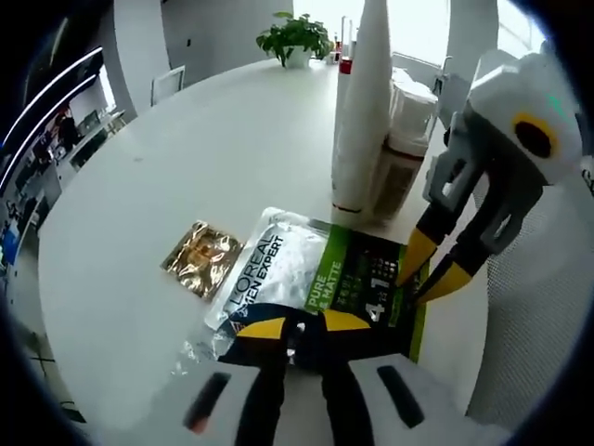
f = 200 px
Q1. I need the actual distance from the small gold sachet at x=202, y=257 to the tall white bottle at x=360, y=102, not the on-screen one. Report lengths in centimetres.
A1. 16.5 centimeters

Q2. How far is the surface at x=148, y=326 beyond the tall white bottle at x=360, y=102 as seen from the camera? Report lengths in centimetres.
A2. 3.7 centimeters

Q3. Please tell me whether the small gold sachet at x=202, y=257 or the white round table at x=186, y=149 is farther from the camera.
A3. the white round table

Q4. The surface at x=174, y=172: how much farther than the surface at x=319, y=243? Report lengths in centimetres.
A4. 8.0 centimeters

